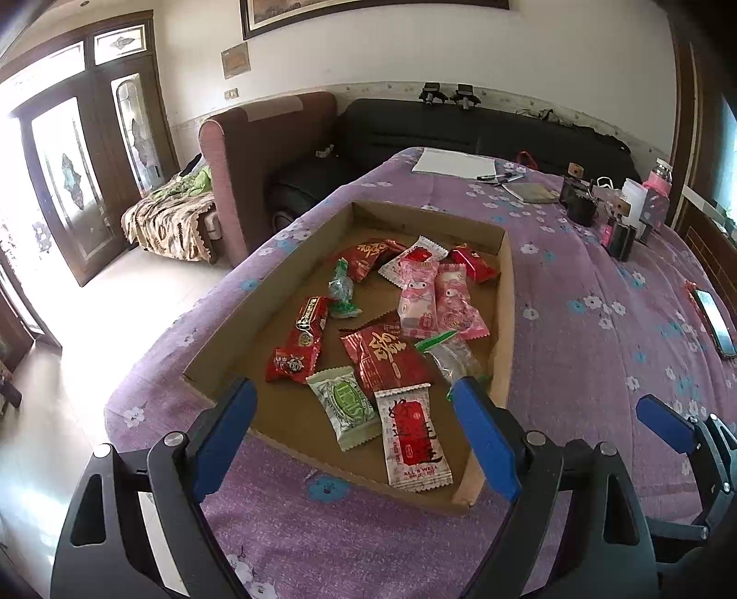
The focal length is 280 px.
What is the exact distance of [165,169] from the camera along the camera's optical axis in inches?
92.99

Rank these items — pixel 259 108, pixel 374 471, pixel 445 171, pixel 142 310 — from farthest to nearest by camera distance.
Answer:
1. pixel 142 310
2. pixel 259 108
3. pixel 445 171
4. pixel 374 471

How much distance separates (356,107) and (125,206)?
2.384m

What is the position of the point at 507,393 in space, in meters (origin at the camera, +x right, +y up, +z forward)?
(0.094, -0.056, 0.151)

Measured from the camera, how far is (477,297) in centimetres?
26.5

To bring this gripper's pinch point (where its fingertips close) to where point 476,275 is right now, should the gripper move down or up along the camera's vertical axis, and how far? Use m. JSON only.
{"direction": "up", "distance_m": 0.063}

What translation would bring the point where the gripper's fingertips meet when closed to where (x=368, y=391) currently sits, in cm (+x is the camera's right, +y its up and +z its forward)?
(1.0, -2.7, 5.9)

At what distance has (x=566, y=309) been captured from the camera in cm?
24.7

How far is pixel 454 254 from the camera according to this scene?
304 mm

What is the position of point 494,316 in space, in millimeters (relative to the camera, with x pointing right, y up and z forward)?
(131, -13, 245)

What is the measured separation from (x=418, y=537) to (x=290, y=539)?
0.074m

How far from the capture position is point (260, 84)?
1.682 m

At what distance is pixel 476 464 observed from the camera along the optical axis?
0.453 ft

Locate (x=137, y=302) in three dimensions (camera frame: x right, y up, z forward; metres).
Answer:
(-1.443, -0.002, 1.477)

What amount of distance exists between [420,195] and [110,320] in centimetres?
200.0

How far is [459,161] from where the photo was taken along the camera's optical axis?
1.956 feet

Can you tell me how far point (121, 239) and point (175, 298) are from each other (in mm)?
1491

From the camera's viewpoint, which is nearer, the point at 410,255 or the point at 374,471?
the point at 374,471

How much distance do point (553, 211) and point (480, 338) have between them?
15.33 inches

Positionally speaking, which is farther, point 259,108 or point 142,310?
point 142,310

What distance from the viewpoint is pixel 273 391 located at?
7.97 inches

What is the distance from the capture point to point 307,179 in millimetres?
1291

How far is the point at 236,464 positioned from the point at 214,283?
1.562 metres

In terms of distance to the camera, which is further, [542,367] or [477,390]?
[542,367]

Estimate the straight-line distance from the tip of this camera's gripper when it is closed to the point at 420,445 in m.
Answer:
0.074

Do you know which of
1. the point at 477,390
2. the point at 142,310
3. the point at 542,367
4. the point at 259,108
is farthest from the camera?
the point at 142,310

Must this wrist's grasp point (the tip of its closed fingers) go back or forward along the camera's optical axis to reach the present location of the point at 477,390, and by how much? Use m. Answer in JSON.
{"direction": "back", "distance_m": 0.032}
